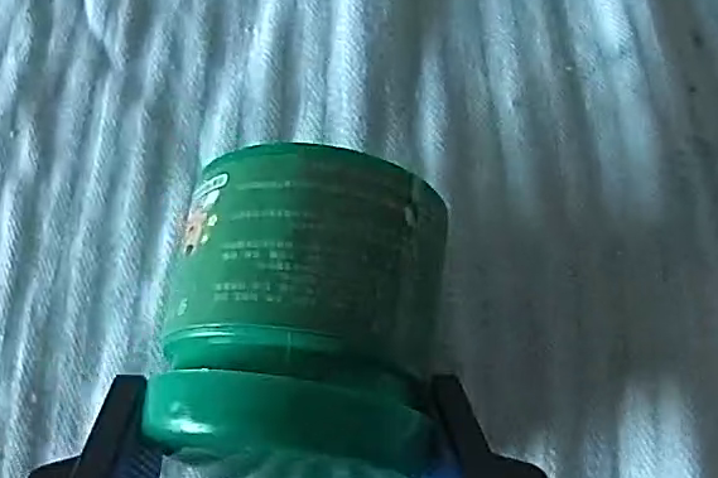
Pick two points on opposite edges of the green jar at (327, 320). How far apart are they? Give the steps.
Physical span ~ 3.5 cm
Opposite edges: (165, 300), (433, 333)
Span in pixels = sqrt((433 - 165)**2 + (333 - 300)**2) = 270 px
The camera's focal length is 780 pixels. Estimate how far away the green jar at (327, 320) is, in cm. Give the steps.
Distance from the camera = focal length * physical span / span in pixels = 780 * 3.5 / 270 = 10.1 cm
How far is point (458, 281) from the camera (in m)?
0.132
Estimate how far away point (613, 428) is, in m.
0.117
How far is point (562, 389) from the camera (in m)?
0.122
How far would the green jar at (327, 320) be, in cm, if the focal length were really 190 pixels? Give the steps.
Distance from the camera = focal length * physical span / span in pixels = 190 * 3.5 / 270 = 2.5 cm
